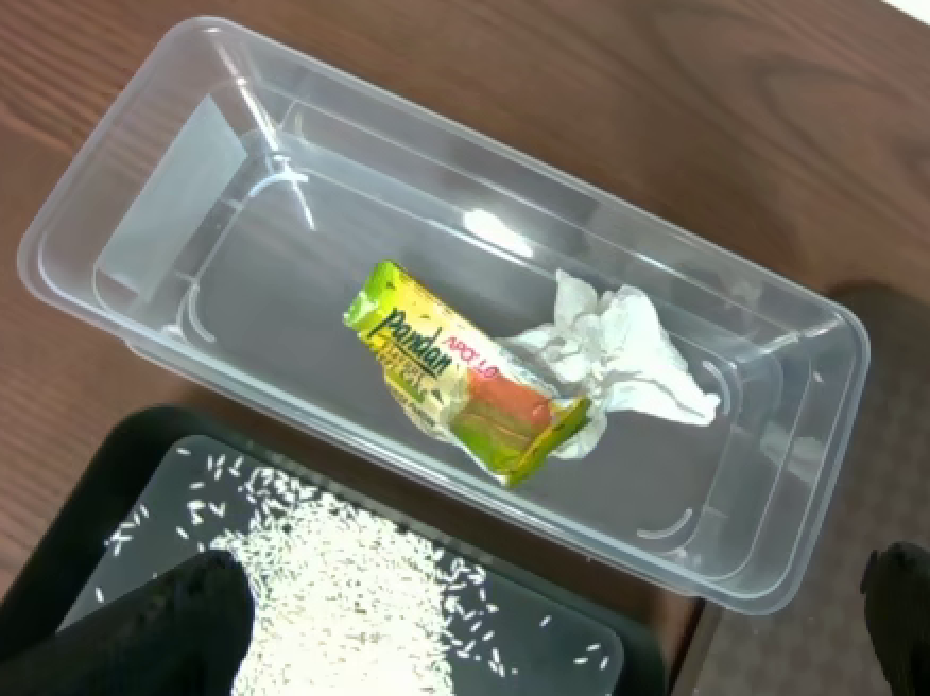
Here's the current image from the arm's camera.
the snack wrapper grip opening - 5.6 cm
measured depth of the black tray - 30.9 cm
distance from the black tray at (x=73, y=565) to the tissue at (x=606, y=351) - 26.4 cm
